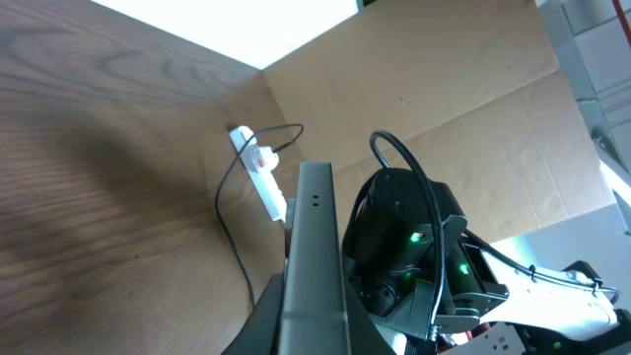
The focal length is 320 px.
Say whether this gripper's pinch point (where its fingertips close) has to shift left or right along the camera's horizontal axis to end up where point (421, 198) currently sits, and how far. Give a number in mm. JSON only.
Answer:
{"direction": "right", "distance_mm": 71}

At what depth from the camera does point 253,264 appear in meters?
0.54

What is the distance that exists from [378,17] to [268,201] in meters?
0.64

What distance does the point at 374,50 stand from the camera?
0.95 meters

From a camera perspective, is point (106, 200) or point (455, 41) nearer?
point (106, 200)

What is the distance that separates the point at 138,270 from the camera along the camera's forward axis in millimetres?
332

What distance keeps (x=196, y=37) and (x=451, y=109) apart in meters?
0.70

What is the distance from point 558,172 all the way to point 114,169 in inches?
41.29

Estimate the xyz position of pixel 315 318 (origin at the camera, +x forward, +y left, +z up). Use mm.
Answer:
(67, 0, -30)

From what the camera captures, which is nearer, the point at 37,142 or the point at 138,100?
the point at 37,142

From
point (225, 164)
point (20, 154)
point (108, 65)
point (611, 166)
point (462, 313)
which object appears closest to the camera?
point (462, 313)

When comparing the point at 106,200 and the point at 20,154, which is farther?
the point at 106,200

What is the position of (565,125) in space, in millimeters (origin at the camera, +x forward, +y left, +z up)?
(858, -671, 142)

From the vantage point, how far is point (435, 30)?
35.21 inches

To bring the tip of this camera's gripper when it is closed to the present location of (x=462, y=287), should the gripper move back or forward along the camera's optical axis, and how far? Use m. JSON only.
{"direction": "forward", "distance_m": 0.161}

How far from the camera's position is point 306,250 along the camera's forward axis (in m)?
0.09

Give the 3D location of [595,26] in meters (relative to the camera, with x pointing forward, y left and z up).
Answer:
(2.524, -2.206, 1.210)

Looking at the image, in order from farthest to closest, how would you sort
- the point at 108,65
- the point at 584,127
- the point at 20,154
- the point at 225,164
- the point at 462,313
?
the point at 584,127 → the point at 225,164 → the point at 108,65 → the point at 20,154 → the point at 462,313

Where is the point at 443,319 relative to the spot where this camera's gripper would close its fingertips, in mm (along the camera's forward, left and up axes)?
(148, -97, -74)

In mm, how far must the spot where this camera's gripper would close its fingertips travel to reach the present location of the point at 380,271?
144

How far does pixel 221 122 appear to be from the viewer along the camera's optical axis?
2.130ft

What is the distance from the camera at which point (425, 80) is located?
92.6 centimetres

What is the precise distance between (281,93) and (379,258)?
91.4cm

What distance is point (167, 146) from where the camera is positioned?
46.0 cm

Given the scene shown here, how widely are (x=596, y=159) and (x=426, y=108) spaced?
0.47 meters

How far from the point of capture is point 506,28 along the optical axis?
847 mm

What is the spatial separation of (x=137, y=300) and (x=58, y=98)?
0.23m
